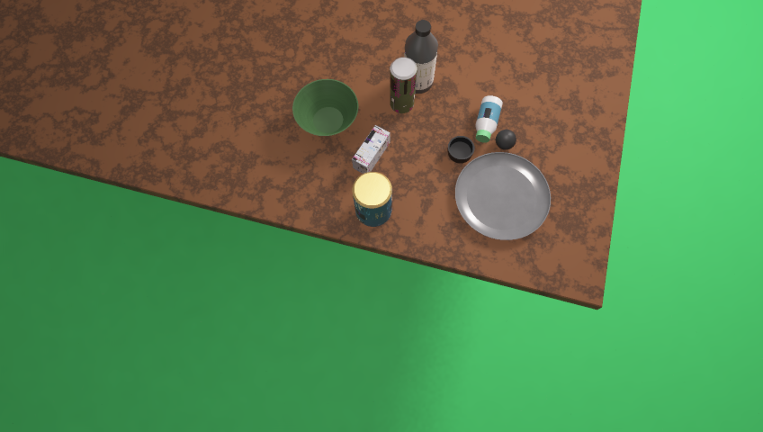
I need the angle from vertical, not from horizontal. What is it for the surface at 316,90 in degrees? 32 deg
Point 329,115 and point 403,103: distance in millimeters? 164 mm
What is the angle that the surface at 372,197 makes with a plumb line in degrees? 90 deg
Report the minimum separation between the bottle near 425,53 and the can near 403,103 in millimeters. 10 mm
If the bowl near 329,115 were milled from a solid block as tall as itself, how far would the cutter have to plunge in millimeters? 53 mm
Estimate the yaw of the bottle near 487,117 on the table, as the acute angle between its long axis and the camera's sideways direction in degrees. 73 deg
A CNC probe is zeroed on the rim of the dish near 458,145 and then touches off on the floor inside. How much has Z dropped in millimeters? 17 mm
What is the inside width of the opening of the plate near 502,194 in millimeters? 189 mm
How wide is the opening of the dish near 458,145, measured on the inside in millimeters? 49 mm
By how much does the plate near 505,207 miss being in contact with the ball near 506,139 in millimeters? 6 mm
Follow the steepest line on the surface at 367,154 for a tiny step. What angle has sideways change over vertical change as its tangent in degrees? 89 deg
